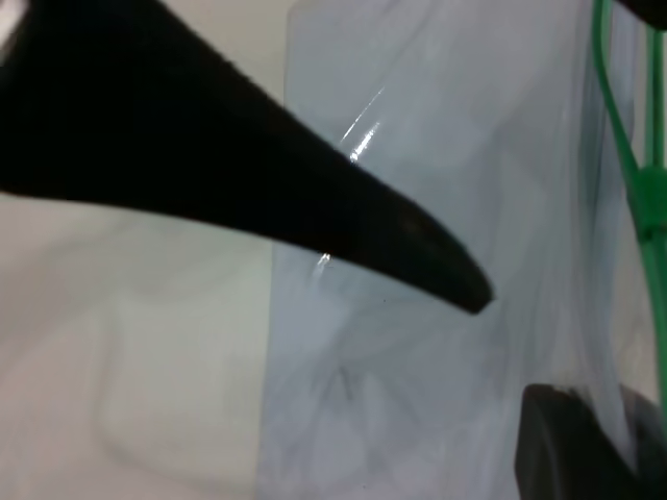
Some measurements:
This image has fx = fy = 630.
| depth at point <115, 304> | 33.2 cm. |
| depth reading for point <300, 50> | 35.5 cm. |
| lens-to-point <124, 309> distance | 32.9 cm. |
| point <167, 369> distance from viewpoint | 30.7 cm. |
